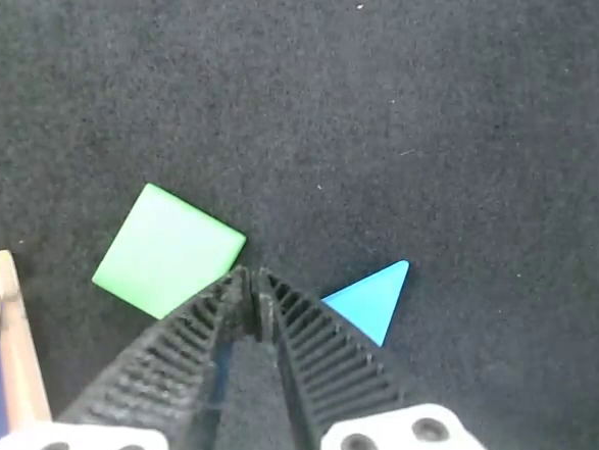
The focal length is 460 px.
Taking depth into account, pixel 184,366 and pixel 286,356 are 21 mm apart.
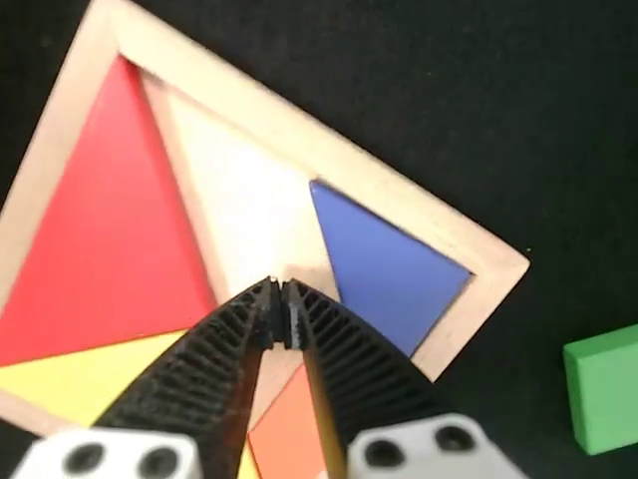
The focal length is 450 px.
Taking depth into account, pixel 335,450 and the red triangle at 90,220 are 82 mm apart.
